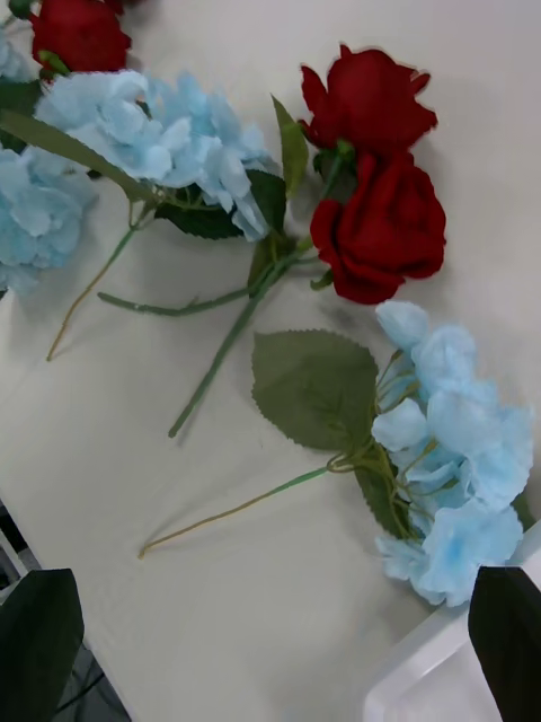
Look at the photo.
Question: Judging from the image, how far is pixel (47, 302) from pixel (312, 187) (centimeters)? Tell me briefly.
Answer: Taking depth into account, pixel (47, 302) and pixel (312, 187) are 28.6 cm apart.

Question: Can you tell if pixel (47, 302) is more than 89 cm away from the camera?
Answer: nope

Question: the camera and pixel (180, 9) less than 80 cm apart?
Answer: yep

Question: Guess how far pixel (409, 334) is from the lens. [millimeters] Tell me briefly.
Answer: Seen from the camera, pixel (409, 334) lies at a depth of 247 mm.

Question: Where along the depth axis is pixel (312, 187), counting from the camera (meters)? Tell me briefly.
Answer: The depth of pixel (312, 187) is 0.344 m.

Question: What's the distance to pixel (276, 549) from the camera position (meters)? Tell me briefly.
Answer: The camera is separated from pixel (276, 549) by 0.329 m.

